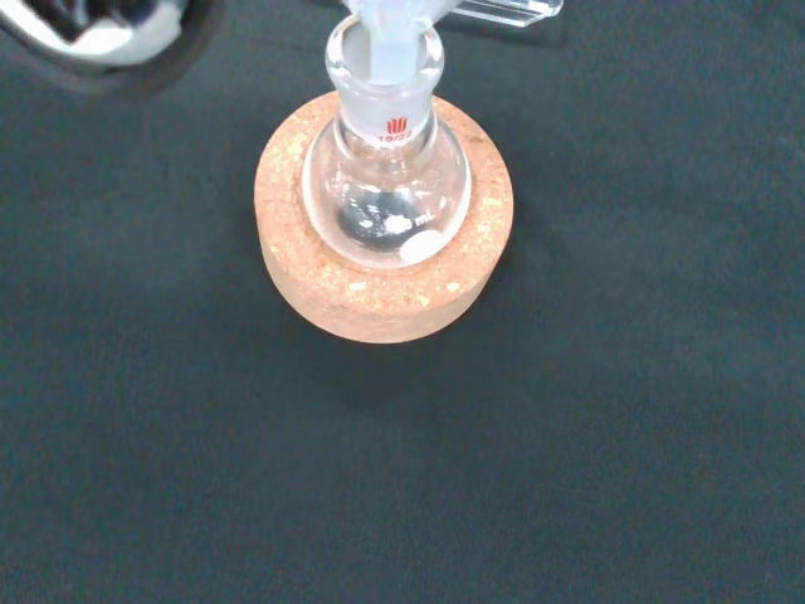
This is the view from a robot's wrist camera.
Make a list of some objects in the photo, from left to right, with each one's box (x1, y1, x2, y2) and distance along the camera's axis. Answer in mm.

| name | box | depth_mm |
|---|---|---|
| shiny metallic round object | [0, 0, 190, 68] | 271 |
| round cork ring | [254, 93, 513, 344] | 218 |
| clear glass flask | [302, 16, 472, 269] | 208 |

